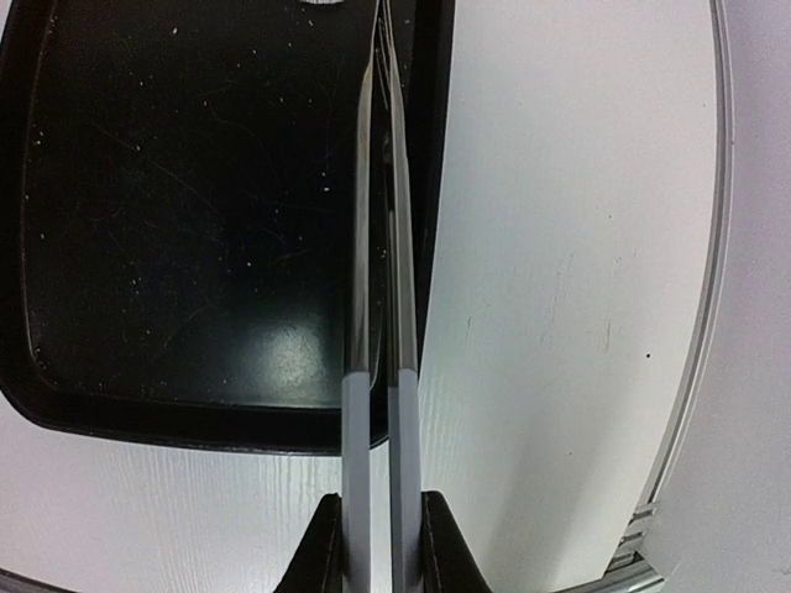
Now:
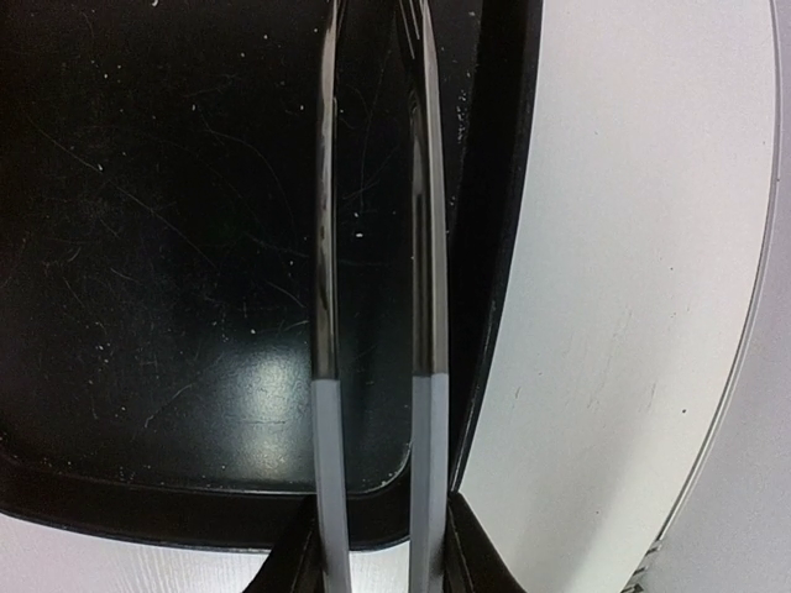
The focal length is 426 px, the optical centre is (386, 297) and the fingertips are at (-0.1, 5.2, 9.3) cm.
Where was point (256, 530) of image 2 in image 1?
[250, 433]
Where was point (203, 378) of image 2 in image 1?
[211, 303]
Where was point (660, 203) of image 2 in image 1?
[592, 158]
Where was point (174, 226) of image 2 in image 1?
[192, 188]
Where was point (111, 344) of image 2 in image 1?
[142, 278]
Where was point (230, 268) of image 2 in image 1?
[232, 217]
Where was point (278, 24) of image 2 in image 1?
[263, 42]
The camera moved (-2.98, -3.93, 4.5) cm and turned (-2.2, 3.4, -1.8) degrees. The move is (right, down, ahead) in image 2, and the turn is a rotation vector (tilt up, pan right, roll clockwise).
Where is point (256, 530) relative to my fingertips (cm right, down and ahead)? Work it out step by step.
Match in image 1: (250, 433)
Lens distortion: too large to triangulate
Depth ≈ 15.9 cm
Right of the camera ≈ -5.6 cm
Down from the camera ≈ 10.1 cm
From the fingertips = (right, down, depth) - fingertips = (-5.6, 10.1, 15.9) - (-0.1, 5.2, 9.3) = (-5.5, 4.9, 6.6) cm
Would closing now pinch that exact spot? no
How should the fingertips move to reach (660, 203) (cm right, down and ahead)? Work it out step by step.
Match in image 1: (592, 158)
Lens distortion: too large to triangulate
Depth ≈ 18.5 cm
Right of the camera ≈ 14.1 cm
Down from the camera ≈ -4.9 cm
From the fingertips = (right, down, depth) - fingertips = (14.1, -4.9, 18.5) - (-0.1, 5.2, 9.3) = (14.2, -10.1, 9.2) cm
Would closing now pinch that exact spot? no
